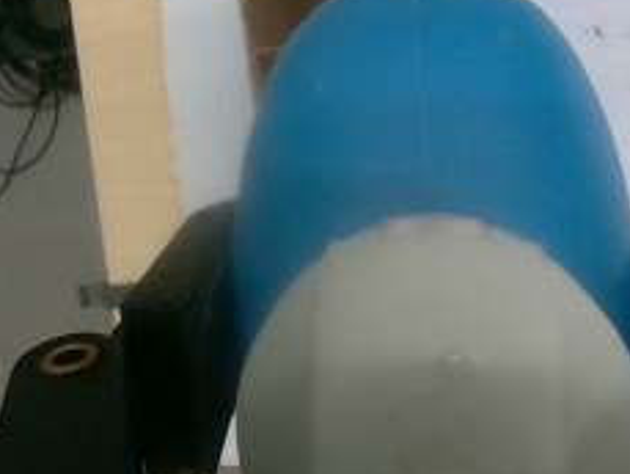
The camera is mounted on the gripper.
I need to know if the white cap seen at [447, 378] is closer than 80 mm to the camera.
Yes
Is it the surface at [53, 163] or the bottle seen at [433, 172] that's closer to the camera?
The bottle seen at [433, 172]
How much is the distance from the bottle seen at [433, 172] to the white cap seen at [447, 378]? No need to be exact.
~25 mm
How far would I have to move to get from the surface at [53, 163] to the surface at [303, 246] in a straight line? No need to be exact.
~1350 mm
